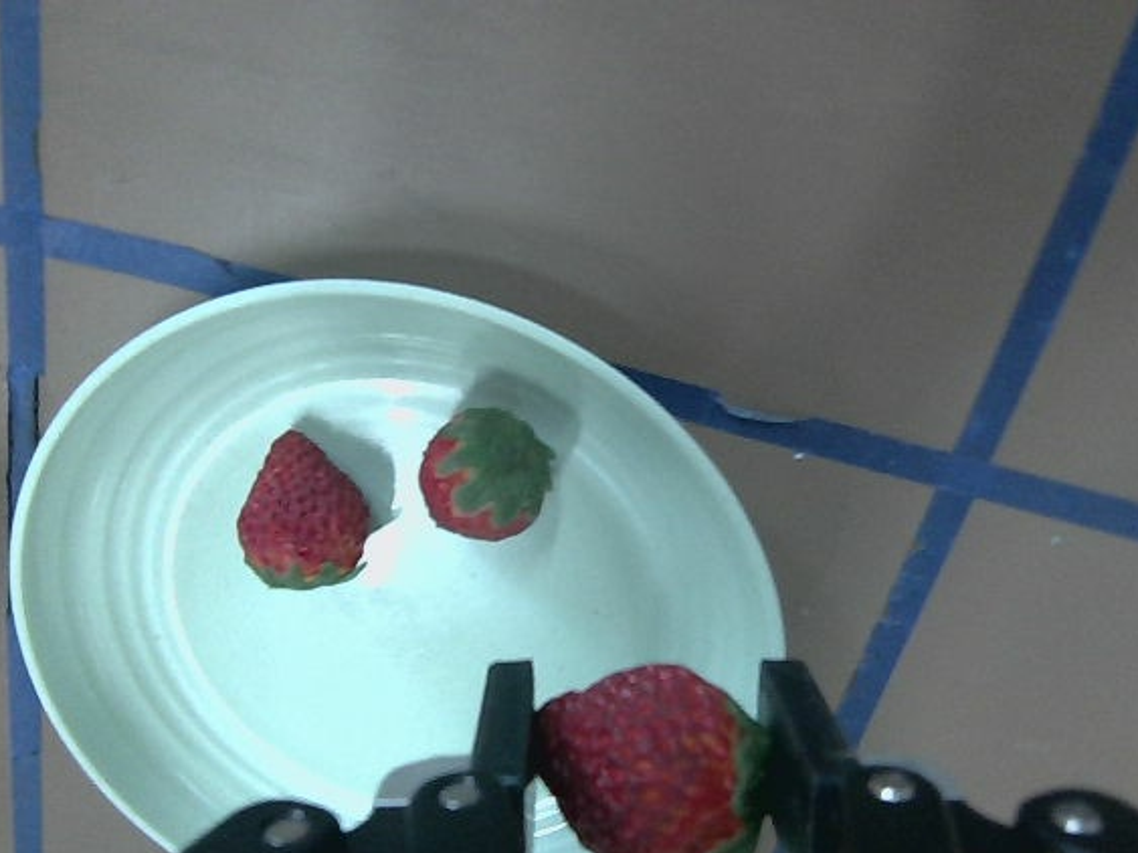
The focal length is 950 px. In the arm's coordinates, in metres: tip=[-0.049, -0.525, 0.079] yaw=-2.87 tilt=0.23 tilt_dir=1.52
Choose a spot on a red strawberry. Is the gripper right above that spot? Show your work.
Red strawberry: at (304, 520)
Going straight down, the gripper lands at: (650, 711)
Gap right in the image ≈ -0.084 m
Gap up in the image ≈ 0.001 m
Image right, in the arm's axes = (cos(yaw), sin(yaw)) = (cos(-2.87), sin(-2.87)) = (-0.963, -0.268)
Image up, in the arm's axes = (-sin(yaw), cos(yaw)) = (0.268, -0.963)
Move = gap right × image right + gap up × image up = -0.084 × (-0.963, -0.268) + 0.001 × (0.268, -0.963) = (0.081, 0.022) m
New position = tip + move = (-0.049, -0.525) + (0.081, 0.022) = (0.032, -0.503) m
Distance to move = √(0.081² + 0.022²) = 0.084 m
Lined up (within 0.02 m)? 0.084 ≥ 0.02, so no
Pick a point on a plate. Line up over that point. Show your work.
Plate: at (205, 692)
Going straight down, the gripper lands at: (650, 711)
Gap right in the image ≈ -0.130 m
Gap up in the image ≈ -0.064 m, ignoring height (the point only appears above the landing spot because of the viewpoint)
Image right, in the arm's axes = (cos(yaw), sin(yaw)) = (cos(-2.87), sin(-2.87)) = (-0.963, -0.268)
Image up, in the arm's axes = (-sin(yaw), cos(yaw)) = (0.268, -0.963)
Move = gap right × image right + gap up × image up = -0.130 × (-0.963, -0.268) + (-0.064) × (0.268, -0.963) = (0.108, 0.096) m
New position = tip + move = (-0.049, -0.525) + (0.108, 0.096) = (0.059, -0.429) m
Distance to move = √(0.108² + 0.096²) = 0.144 m
Lined up already (within 0.02 m)? 0.144 ≥ 0.02, so no
